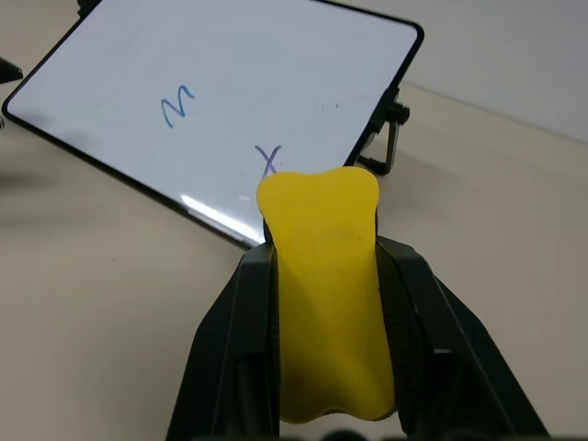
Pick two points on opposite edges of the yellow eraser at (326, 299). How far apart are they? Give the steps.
Actual size ≈ 6.1 cm
Opposite edges: (316, 173), (335, 412)
Size in pixels = √((335 − 316)² + (412 − 173)²) = 240 px
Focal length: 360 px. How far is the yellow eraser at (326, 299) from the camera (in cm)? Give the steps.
Distance = focal length × actual size ÷ size in pixels = 360 × 6.1 ÷ 240 = 9.2 cm
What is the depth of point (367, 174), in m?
0.10
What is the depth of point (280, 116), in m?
0.25
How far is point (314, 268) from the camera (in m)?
0.09
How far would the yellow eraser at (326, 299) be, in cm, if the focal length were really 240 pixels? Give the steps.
Distance = focal length × actual size ÷ size in pixels = 240 × 6.1 ÷ 240 = 6.1 cm
